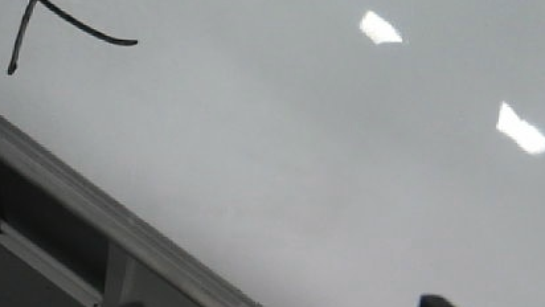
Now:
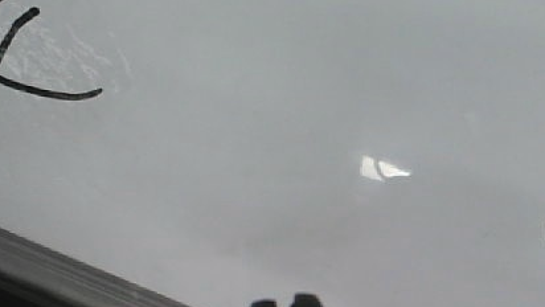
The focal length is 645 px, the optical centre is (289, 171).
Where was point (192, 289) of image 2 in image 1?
[180, 230]
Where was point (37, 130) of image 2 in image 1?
[70, 57]
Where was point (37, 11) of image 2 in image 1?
out of view
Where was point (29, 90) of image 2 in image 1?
[69, 19]
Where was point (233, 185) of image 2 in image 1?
[235, 160]
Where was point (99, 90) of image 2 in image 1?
[134, 41]
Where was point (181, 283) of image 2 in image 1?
[172, 223]
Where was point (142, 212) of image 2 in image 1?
[151, 156]
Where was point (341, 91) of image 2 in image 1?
[349, 115]
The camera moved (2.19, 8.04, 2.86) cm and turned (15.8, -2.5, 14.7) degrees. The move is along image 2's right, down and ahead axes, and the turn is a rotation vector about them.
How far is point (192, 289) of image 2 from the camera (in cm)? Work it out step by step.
In image 1: (180, 230)
Lens distortion: small
Corrected for the turn = (180, 230) rotated by (-15.8, 2.5, -14.7) degrees = (245, 441)
Shift in y = 441 - 289 = 152 px
Pixels from centre = 441 - 171 = 270 px
Depth = (focal length × move down - pixels from centre × move ahead) / shift = (645 × 8.04 - 270 × 2.86) / 152 = (5185.8 - 772.2) / 152 = 4413.6 / 152 = 29.0 cm
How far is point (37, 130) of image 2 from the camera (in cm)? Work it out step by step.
In image 1: (70, 57)
Lens distortion: small
Corrected for the turn = (70, 57) rotated by (-15.8, 2.5, -14.7) degrees = (102, 290)
Shift in y = 290 - 130 = 160 px
Pixels from centre = 290 - 171 = 119 px
Depth = (focal length × move down - pixels from centre × move ahead) / shift = (645 × 8.04 - 119 × 2.86) / 160 = (5185.8 - 340.34) / 160 = 4845.46 / 160 = 30.3 cm
